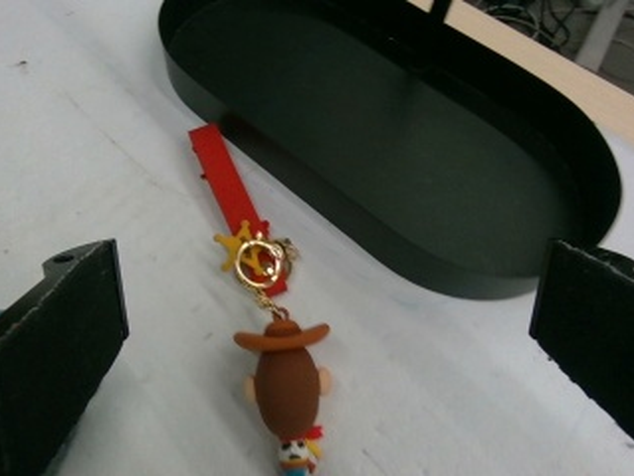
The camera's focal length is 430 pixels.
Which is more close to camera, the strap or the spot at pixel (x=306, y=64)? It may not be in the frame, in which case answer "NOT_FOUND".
the strap
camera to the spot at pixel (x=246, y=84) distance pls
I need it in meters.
0.278 m or so.
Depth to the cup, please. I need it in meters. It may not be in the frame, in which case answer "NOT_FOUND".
NOT_FOUND
